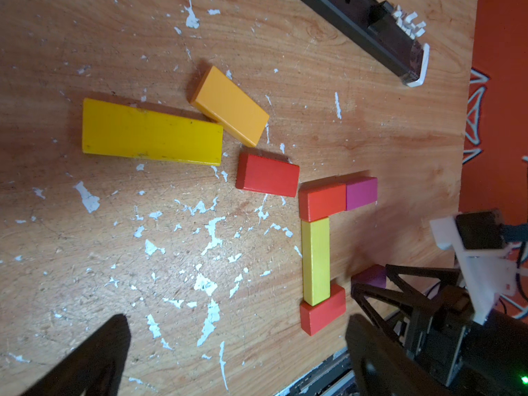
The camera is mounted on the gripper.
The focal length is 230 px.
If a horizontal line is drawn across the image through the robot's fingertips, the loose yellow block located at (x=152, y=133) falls above it.
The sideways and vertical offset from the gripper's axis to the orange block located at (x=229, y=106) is 0.5 centimetres left and 6.3 centimetres up.
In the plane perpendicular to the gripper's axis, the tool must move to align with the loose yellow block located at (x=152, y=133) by 5.5 centimetres left and 5.2 centimetres up.
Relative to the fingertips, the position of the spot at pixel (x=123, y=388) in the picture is lower.
